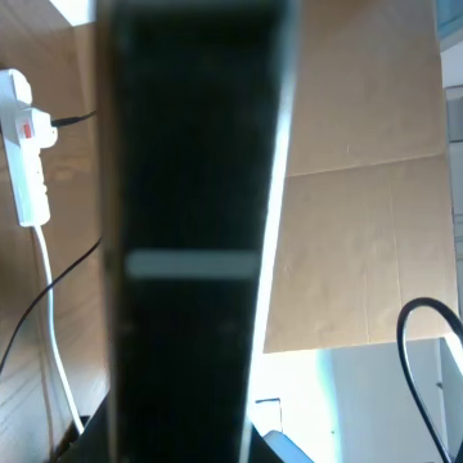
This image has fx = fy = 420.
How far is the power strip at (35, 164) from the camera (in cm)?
56.0
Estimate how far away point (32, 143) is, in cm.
54.2
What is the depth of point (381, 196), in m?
0.909
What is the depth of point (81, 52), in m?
0.966
